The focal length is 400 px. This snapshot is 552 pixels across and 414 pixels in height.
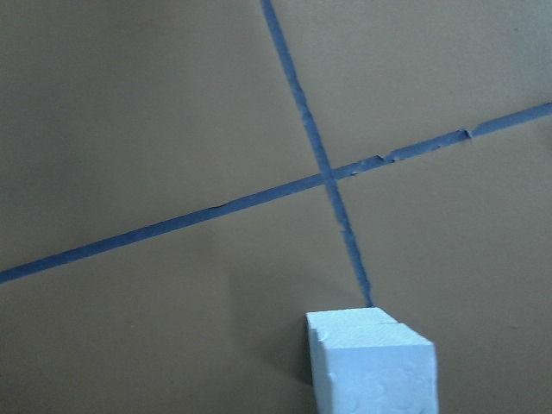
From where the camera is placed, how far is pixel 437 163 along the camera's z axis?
340 mm

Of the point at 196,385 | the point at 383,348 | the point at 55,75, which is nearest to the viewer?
the point at 383,348

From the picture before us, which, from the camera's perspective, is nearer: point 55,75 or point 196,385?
point 196,385

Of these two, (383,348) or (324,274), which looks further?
(324,274)

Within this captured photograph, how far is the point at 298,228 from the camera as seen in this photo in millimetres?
337

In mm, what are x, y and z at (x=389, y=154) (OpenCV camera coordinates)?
(96, -46, 342)

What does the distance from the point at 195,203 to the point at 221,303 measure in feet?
0.284

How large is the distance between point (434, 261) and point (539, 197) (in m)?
0.105

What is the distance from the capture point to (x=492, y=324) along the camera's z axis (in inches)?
12.90

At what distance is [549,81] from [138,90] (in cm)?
35.7

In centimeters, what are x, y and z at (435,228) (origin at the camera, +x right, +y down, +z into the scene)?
(13.3, 1.6, 33.5)

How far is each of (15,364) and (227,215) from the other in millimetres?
214

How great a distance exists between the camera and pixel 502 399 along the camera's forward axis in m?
0.322

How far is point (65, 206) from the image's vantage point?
0.342 meters

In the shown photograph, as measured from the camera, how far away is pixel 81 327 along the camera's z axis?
33.3cm

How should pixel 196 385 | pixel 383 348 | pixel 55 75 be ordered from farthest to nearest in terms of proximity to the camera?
pixel 55 75
pixel 196 385
pixel 383 348

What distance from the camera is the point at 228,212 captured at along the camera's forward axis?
0.339 metres

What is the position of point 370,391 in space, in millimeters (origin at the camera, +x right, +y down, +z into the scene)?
(55, 107, 235)

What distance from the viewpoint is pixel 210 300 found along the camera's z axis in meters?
0.333

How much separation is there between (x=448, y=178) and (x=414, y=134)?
48 millimetres

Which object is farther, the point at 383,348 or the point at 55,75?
the point at 55,75

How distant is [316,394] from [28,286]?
0.254 metres

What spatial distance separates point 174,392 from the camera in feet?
1.074
